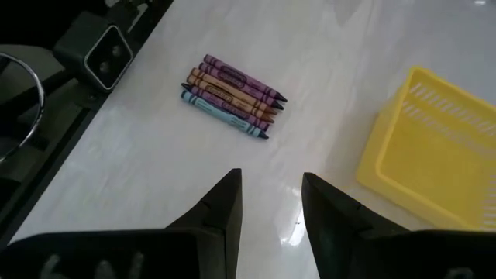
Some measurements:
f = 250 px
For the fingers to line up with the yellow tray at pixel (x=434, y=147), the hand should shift 18.1 centimeters right.
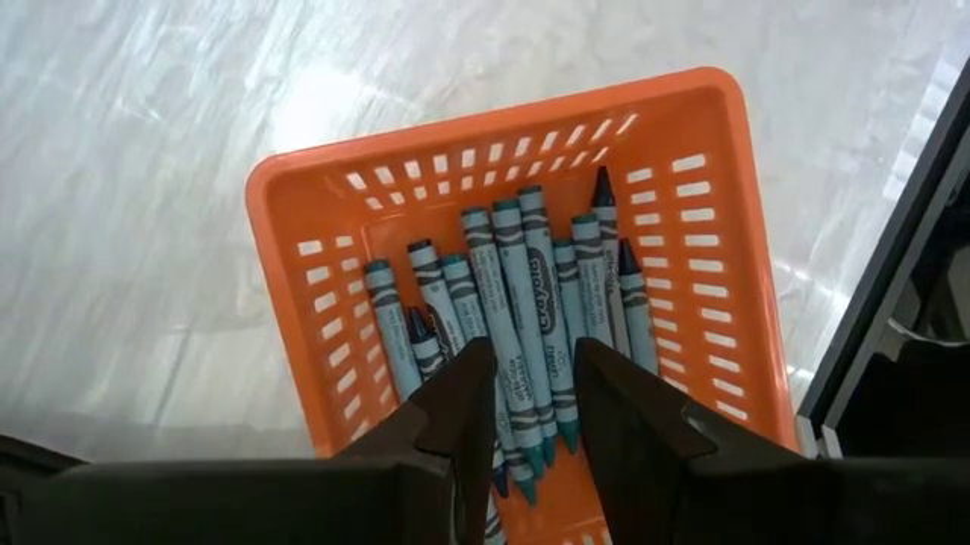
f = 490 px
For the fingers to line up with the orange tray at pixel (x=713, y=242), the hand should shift 4.6 centimeters right.
